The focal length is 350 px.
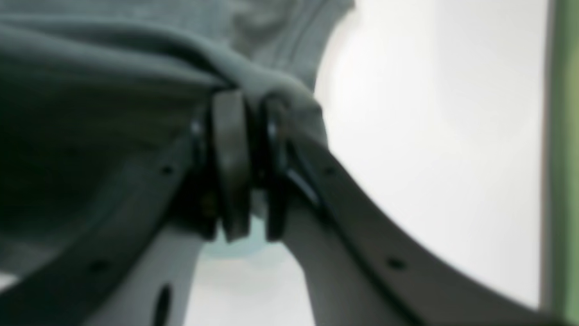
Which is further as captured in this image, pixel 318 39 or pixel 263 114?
pixel 318 39

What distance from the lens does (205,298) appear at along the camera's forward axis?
0.190 meters

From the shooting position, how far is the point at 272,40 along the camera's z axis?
0.213 metres

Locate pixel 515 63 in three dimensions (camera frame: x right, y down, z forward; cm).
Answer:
(16.7, -7.5, 27.8)

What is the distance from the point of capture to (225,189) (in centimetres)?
9.3

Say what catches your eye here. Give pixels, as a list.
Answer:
- fabric (31, 81)

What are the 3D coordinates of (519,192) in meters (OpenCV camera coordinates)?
(0.156, 0.020, 0.259)

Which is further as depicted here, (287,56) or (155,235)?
(287,56)

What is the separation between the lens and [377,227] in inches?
2.71

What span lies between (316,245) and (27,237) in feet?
0.540

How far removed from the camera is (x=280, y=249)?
0.206m

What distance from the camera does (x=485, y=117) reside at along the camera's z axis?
0.860ft

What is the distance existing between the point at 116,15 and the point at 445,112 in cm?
22.1

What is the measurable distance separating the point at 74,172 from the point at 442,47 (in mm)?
254

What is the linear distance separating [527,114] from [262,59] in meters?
0.200

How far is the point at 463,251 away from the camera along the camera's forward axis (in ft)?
0.786

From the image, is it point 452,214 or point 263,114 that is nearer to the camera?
point 263,114

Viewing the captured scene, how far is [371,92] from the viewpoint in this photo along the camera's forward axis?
240 mm
